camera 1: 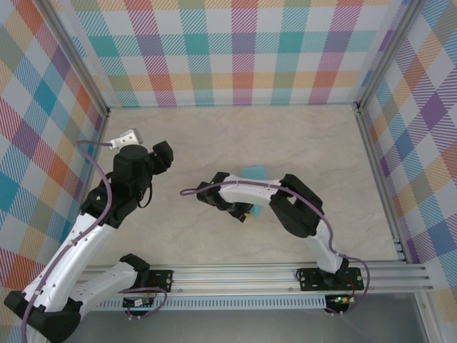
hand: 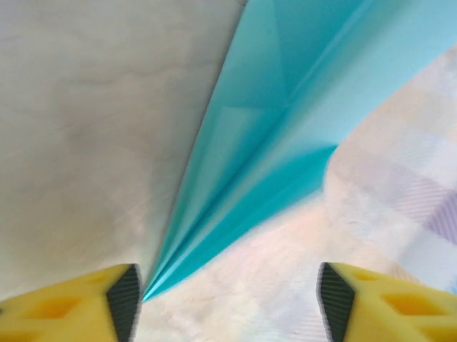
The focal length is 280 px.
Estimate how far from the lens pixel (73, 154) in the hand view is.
7.6cm.
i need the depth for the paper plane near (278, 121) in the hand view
11.3cm.
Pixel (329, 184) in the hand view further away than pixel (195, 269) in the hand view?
Yes.
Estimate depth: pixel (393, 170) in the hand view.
23.6cm.
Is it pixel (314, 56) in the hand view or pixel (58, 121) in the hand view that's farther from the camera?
Pixel (314, 56) in the hand view.
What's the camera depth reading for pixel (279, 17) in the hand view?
9.1cm.
